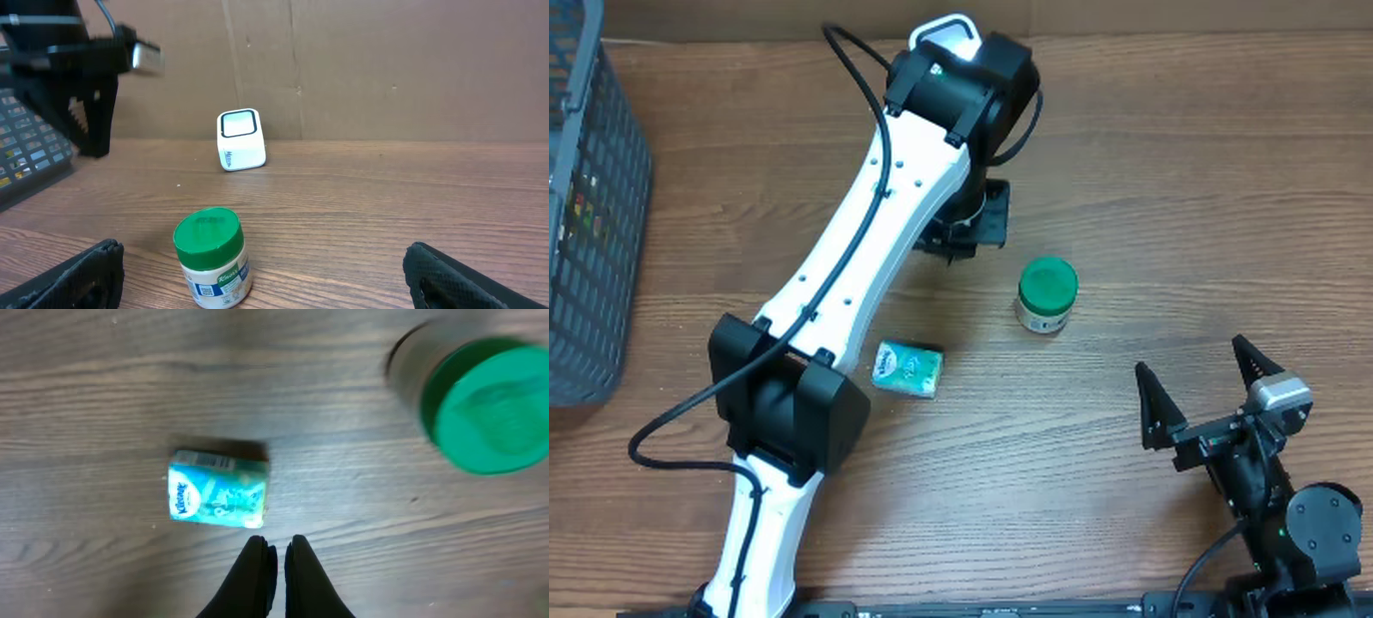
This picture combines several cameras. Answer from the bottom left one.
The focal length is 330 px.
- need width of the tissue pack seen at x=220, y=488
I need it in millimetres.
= 75
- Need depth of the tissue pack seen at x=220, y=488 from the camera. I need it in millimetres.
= 244
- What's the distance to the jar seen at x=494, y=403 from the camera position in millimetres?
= 149
